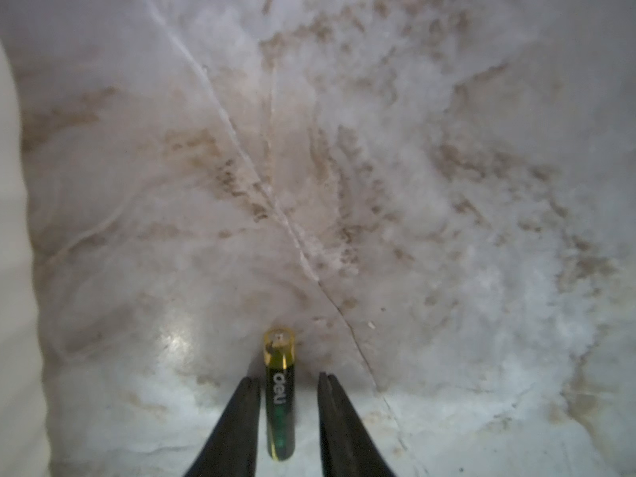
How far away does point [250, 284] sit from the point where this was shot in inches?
about 3.4 inches
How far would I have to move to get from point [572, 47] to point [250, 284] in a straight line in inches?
about 4.7 inches
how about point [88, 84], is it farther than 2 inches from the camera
yes
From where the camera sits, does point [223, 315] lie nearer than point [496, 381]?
yes
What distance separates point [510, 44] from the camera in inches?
about 3.4 inches
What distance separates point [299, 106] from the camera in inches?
about 3.0 inches
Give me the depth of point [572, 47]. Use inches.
about 3.5 inches
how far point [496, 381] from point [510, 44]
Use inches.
about 4.4 inches
